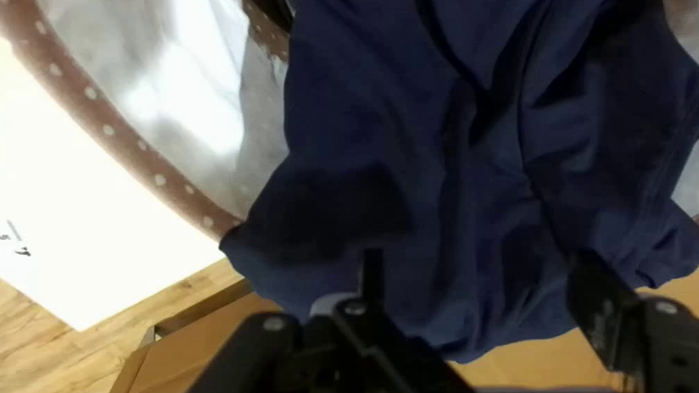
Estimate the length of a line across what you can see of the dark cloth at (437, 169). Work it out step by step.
Real size ~ 18.1 cm
Opposite edges: (276, 169), (681, 169)
Apparent size = 681 - 276 = 405 px
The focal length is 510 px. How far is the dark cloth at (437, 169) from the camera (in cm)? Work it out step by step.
Depth = focal length * real size / apparent size = 510 * 18.1 / 405 = 22.8 cm
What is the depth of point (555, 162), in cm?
25.0
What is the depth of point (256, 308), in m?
1.33
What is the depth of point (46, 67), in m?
0.19
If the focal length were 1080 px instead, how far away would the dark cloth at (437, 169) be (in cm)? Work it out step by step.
Depth = focal length * real size / apparent size = 1080 * 18.1 / 405 = 48.3 cm
